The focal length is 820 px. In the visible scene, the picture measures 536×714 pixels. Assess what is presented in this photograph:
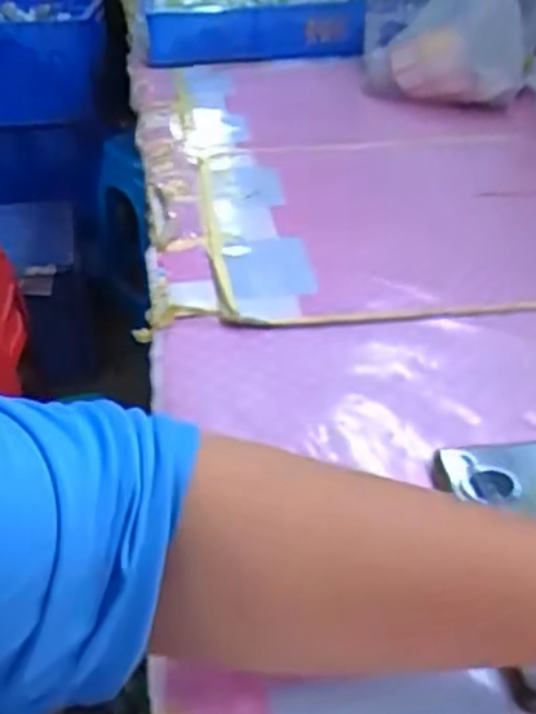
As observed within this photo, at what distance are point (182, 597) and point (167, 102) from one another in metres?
0.87

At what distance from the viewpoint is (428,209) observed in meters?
0.80

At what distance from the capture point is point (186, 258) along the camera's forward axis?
71.7 centimetres

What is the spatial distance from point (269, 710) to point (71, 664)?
0.10m

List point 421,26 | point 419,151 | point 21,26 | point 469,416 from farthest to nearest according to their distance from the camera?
point 21,26, point 421,26, point 419,151, point 469,416

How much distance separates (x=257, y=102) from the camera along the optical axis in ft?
3.74

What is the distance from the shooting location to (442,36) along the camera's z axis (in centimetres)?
102.1

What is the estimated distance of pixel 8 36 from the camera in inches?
72.56

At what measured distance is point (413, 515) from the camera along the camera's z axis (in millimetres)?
308

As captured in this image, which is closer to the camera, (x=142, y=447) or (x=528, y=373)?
(x=142, y=447)

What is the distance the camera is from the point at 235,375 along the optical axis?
57.8 centimetres

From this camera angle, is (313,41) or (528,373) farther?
(313,41)

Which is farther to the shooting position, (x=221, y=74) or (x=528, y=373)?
(x=221, y=74)

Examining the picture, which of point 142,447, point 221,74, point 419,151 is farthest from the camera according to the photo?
point 221,74

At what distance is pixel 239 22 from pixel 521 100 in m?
0.45

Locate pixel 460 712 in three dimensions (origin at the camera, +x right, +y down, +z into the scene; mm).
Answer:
(81, 150, 338)

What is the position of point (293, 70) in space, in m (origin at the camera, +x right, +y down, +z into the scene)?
(0.038, -0.418, 1.218)

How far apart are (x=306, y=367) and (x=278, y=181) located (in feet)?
1.14

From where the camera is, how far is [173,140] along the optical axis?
3.254 ft

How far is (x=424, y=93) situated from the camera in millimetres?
1064

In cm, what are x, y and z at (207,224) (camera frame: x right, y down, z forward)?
(-5.8, -12.6, 78.5)

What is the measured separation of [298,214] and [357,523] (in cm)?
53.9

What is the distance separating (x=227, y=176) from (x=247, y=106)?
0.28 metres
